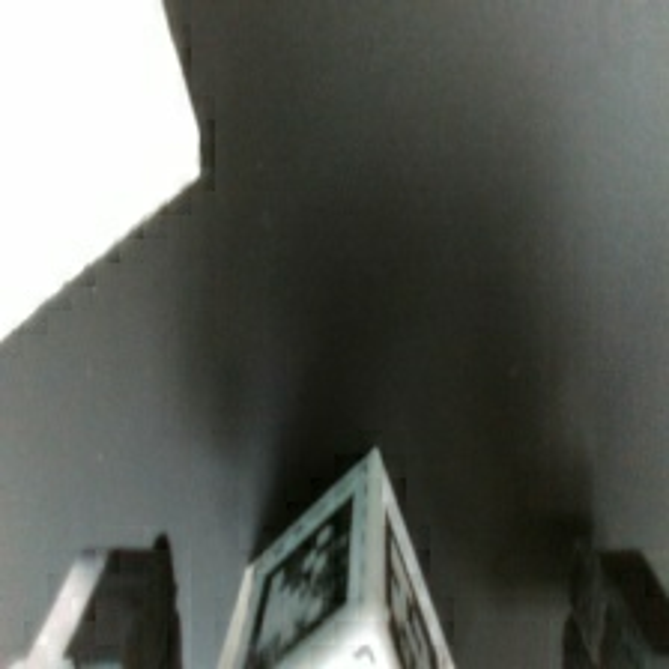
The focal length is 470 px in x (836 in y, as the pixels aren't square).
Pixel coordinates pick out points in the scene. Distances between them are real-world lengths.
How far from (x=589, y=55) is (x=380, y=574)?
5.7cm

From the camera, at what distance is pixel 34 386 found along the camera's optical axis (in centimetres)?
9.3

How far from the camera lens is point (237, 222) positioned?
0.085 m

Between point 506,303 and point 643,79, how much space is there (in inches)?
1.13

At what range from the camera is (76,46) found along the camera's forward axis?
0.272ft

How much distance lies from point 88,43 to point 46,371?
3.7 centimetres

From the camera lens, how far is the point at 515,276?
8.2 cm

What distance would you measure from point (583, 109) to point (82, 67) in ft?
0.280

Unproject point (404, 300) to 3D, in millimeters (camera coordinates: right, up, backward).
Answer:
(12, 3, -84)

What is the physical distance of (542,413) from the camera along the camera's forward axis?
8.5cm

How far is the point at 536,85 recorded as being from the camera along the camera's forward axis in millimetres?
77

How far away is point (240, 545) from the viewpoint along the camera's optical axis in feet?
0.308

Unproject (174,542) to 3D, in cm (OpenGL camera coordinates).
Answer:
(-3.3, -2.4, -9.5)

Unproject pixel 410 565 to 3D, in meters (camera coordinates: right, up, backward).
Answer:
(0.013, -0.024, -0.085)

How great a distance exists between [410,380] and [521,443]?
0.069 ft

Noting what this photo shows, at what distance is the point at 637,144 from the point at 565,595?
47mm

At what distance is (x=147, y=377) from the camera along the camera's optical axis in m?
0.091

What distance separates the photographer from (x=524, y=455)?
0.086 metres
